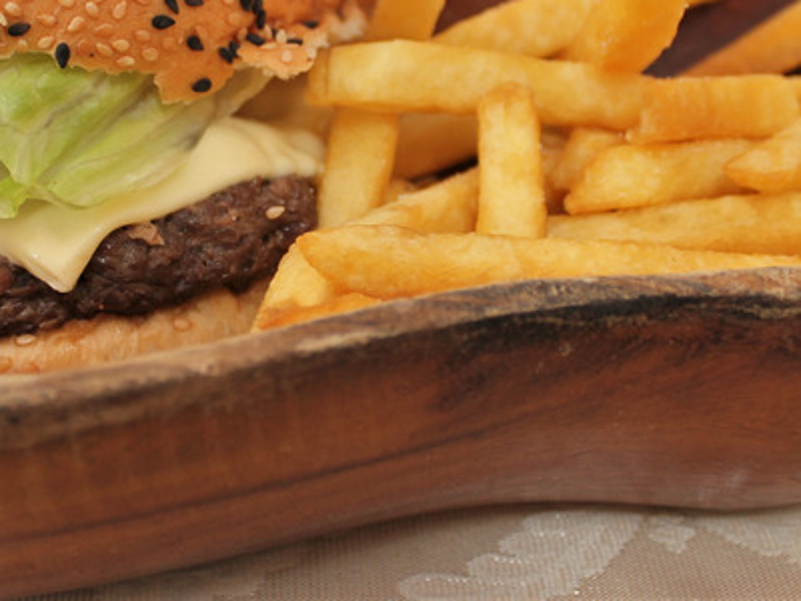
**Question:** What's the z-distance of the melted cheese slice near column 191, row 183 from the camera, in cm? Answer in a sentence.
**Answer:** The range from the camera to the melted cheese slice near column 191, row 183 is 31.0 cm.

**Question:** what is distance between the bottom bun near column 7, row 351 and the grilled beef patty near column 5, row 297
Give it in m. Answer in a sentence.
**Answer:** Between the bottom bun near column 7, row 351 and the grilled beef patty near column 5, row 297, the distance is 0.010 m.

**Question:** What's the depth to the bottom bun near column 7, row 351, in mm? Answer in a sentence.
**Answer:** The distance from the camera to the bottom bun near column 7, row 351 is 304 mm.

